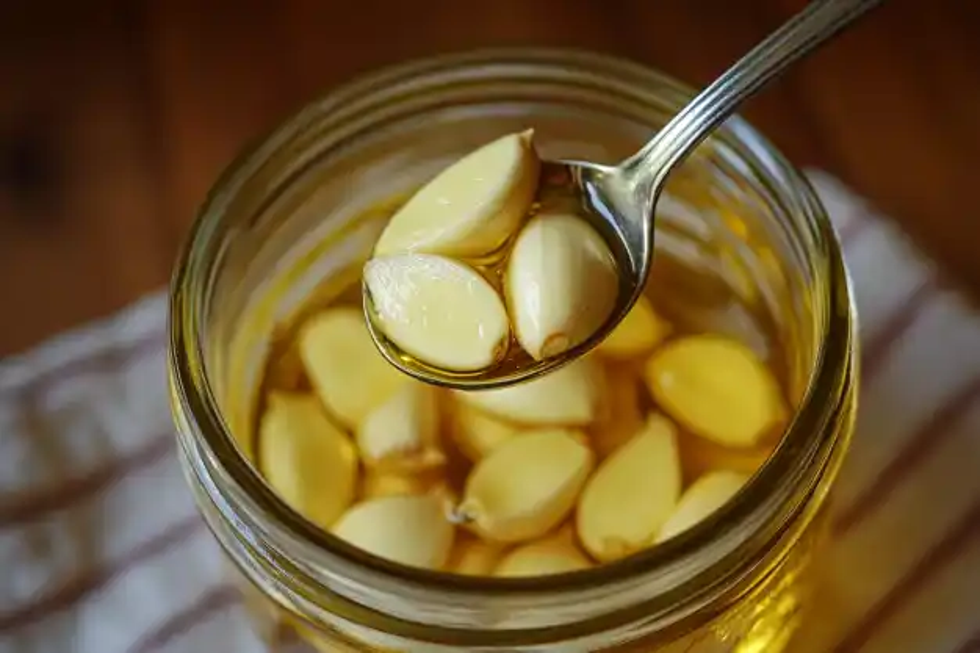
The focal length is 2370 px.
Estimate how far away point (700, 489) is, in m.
0.305
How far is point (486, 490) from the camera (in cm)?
31.0
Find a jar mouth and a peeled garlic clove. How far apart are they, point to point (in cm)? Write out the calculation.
Jar mouth: pixel (371, 570), depth: about 27.2 cm
Peeled garlic clove: pixel (468, 202), depth: about 30.1 cm
Offset in the image plane: about 4.5 cm
Depth offset = 30.1 - 27.2 = 2.9 cm
Straight-line distance = sqrt(offset in the image plane^2 + depth offset^2) = sqrt(4.5^2 + 2.9^2) = 5.4 cm
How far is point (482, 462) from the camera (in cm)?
31.5
